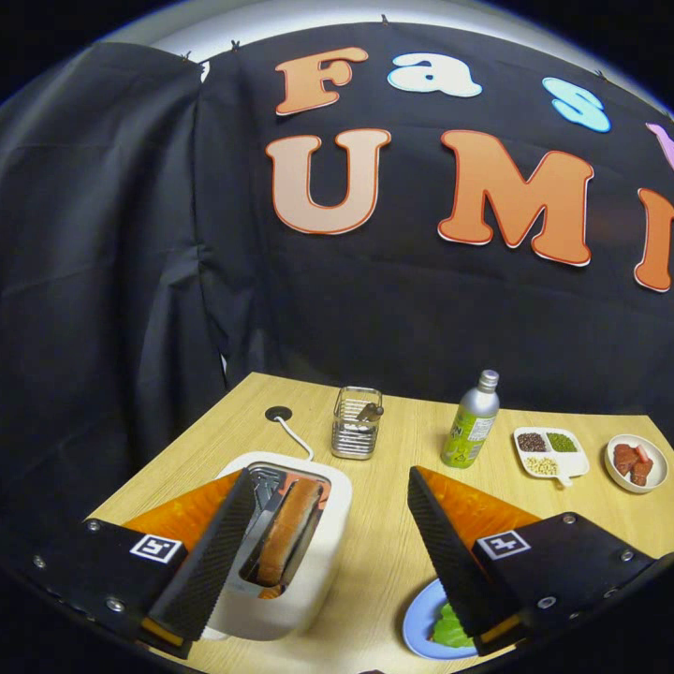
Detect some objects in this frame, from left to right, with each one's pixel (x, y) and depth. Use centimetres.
1. orange letter: [294, 205], 65.9 cm
2. metal wire basket: [358, 410], 48.2 cm
3. green silver bottle: [478, 409], 38.6 cm
4. orange letter: [556, 189], 41.9 cm
5. white divided plate: [570, 464], 38.9 cm

